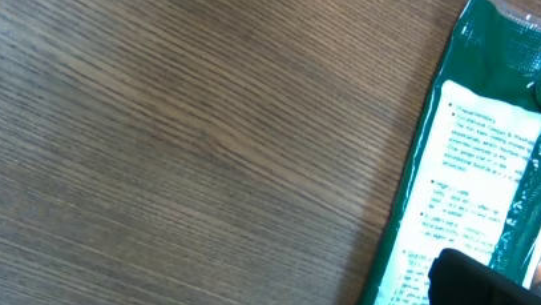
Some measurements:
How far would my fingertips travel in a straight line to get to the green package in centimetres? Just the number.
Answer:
18.0
